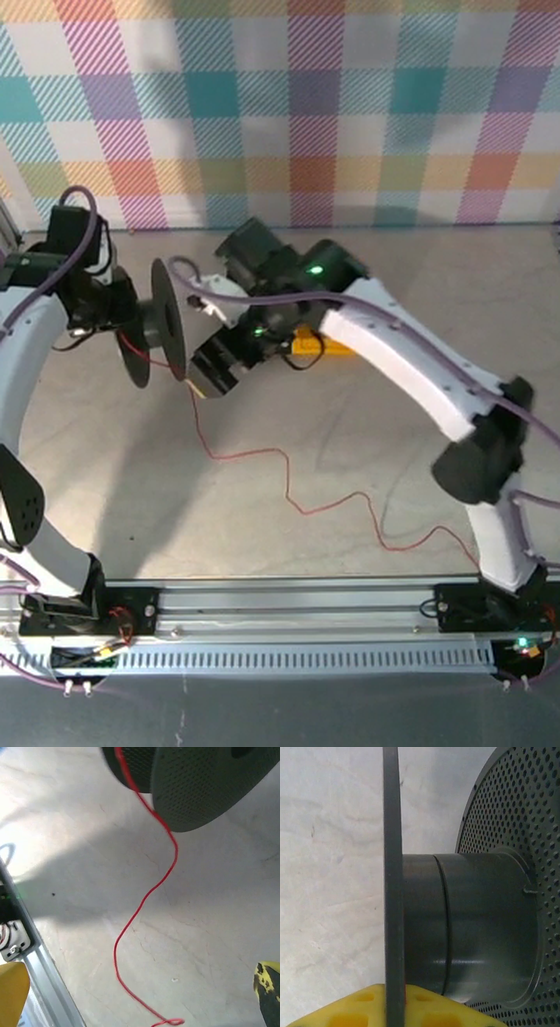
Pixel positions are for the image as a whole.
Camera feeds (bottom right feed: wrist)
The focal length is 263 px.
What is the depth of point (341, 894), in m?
0.290
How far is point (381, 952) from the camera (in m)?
0.294
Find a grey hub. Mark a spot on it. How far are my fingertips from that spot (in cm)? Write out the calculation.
Where the fingertips would meet: pixel (394, 999), depth: about 9.3 cm
Grey hub: pixel (476, 926), depth: about 10.5 cm
Ahead = object depth - fingertip depth = 10.5 - 9.3 = 1.2 cm
Right of the fingertips: about 3.3 cm
Down from the fingertips: about -2.5 cm
Straight-line distance = sqrt(ahead^2 + right^2 + down^2) = sqrt(1.2^2 + 3.3^2 + (-2.5)^2) = 4.3 cm
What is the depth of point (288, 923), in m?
0.282
